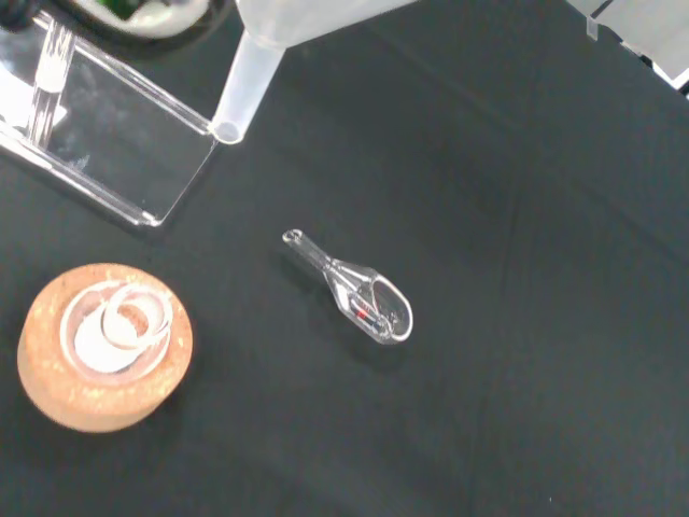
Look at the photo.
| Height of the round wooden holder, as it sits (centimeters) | 3.5 |
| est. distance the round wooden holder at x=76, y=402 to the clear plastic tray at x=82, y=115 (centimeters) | 19.3 |
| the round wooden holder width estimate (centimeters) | 7.6 |
